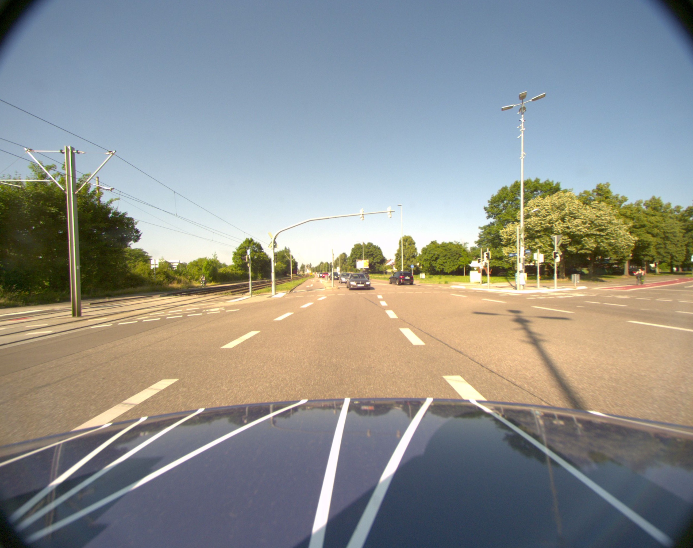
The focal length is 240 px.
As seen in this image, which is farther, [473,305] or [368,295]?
[368,295]

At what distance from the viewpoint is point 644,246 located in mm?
40297

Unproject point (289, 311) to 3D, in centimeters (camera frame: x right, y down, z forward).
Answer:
(-252, 152, 1054)

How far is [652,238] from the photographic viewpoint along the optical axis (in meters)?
38.7

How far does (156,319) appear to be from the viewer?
996cm

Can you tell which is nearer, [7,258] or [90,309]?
[90,309]

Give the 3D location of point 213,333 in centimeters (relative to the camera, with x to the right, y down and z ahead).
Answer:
(-391, 165, 711)

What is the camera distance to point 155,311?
12.4 m

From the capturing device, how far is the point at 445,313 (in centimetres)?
913

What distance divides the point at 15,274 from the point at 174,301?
35.4 feet

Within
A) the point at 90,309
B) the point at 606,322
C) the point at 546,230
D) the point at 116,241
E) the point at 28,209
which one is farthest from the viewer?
the point at 546,230

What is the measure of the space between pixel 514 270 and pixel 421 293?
4762 cm

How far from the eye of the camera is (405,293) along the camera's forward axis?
17.7 metres

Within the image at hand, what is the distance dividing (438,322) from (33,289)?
26990 mm

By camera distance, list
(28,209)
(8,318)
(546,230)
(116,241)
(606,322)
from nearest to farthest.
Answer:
(606,322) → (8,318) → (28,209) → (116,241) → (546,230)

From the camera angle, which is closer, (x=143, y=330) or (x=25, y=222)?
(x=143, y=330)

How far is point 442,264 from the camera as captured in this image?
70.0 metres

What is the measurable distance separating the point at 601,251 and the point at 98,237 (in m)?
58.0

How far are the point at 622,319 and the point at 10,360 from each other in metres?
16.7

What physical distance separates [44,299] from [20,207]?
6.28m

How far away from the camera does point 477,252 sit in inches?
2261

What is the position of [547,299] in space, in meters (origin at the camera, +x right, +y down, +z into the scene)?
(10.98, 1.27, 13.41)

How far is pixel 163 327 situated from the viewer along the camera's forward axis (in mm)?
8407
